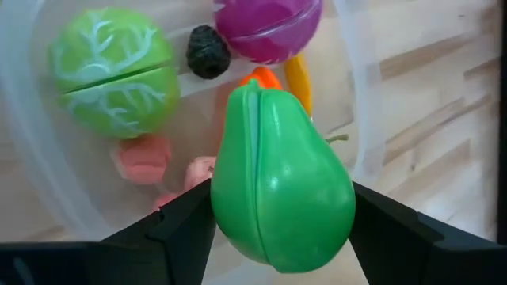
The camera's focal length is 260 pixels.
For the green toy pear and the light green cabbage, which is farther from the gripper's fingertips? The light green cabbage.
Given that the green toy pear won't move, must the tupperware go left or right to reach it? Right.
With respect to the picture, does the light green cabbage head down or up to reach the tupperware? Down.
Seen from the camera, does the tupperware appear farther or closer than the green toy pear? Farther.
